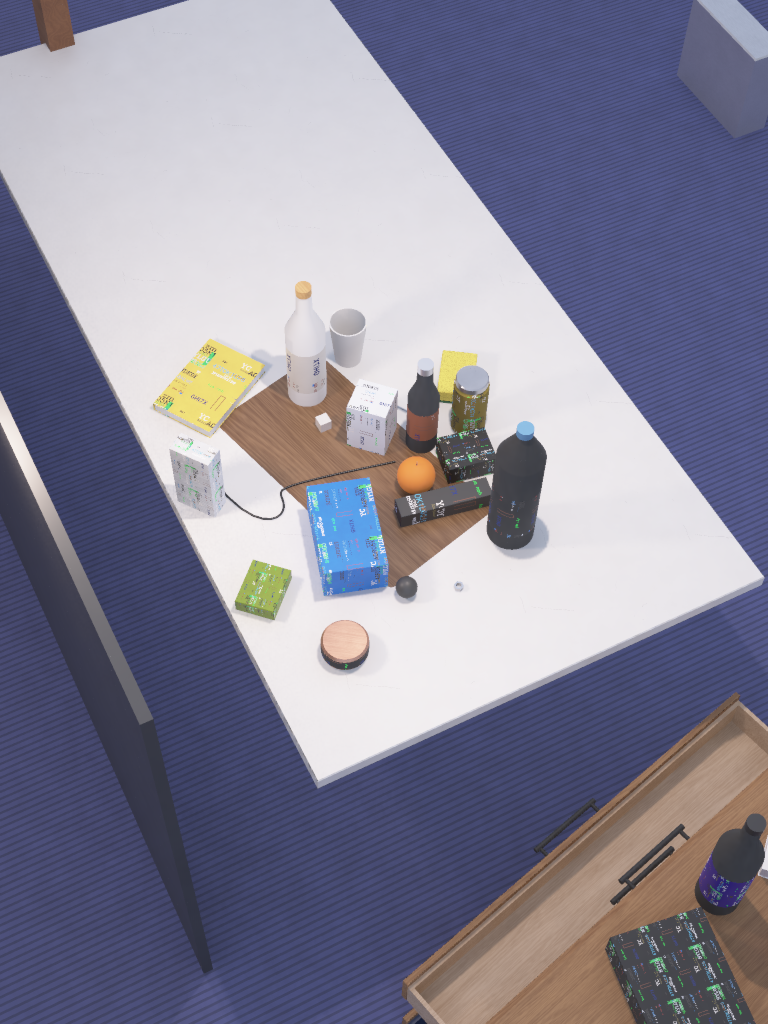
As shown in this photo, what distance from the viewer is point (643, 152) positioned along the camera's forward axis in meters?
4.311

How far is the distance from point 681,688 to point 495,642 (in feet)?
2.659

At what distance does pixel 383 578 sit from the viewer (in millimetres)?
2745

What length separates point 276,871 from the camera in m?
3.114

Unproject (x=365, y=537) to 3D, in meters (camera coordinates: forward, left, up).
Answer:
(2.740, 0.033, -0.045)

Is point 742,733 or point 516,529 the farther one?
point 742,733

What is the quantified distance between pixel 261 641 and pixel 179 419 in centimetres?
51.6

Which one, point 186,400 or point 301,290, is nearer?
point 301,290

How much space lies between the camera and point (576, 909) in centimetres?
285.6

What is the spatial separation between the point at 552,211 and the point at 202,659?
1.633 meters

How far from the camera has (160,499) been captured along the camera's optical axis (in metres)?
3.621

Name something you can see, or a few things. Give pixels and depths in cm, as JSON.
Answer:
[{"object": "ball", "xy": [406, 587], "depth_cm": 272.9}]

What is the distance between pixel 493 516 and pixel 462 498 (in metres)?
0.094

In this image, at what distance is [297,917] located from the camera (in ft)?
10.043

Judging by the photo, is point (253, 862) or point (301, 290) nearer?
point (301, 290)

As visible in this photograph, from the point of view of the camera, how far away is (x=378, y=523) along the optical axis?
275.7 centimetres

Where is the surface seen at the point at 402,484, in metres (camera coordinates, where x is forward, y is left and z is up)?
(2.852, -0.034, 0.051)

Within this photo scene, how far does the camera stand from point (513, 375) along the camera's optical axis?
10.014ft
